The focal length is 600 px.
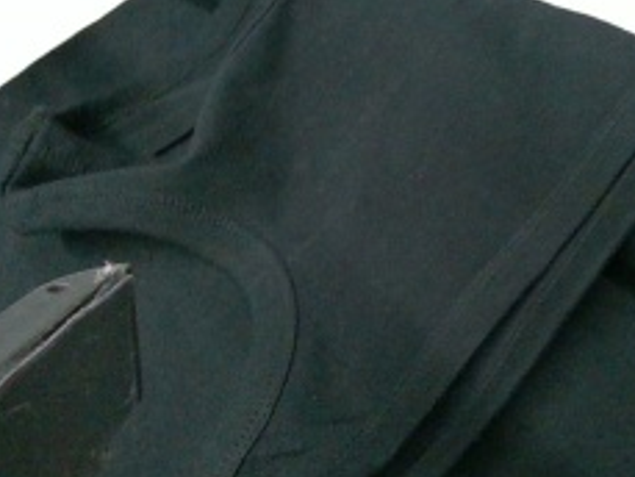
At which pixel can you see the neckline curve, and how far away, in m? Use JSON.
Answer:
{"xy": [242, 323], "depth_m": 0.203}

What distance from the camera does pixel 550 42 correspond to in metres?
0.210

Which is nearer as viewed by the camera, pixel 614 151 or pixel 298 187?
pixel 614 151

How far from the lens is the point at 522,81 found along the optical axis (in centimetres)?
21.3

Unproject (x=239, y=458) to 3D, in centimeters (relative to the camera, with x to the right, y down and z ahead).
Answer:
(-2.2, 6.4, 17.7)

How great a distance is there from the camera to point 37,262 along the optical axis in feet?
0.813

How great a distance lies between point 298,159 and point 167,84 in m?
0.089

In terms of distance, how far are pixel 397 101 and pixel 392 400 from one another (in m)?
0.119

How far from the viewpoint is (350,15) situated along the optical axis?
0.874 ft

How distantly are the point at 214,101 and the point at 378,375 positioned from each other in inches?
5.66

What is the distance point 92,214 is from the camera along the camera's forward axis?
23.8 cm

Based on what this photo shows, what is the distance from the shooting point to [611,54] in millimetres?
193

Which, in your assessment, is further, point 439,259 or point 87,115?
point 87,115

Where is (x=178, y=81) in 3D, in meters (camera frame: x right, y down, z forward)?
(-0.063, -0.072, 0.285)

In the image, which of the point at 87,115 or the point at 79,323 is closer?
the point at 79,323

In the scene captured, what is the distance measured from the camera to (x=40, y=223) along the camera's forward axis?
0.243m

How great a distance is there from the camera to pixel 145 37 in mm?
312

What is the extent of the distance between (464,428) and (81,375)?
0.116 metres
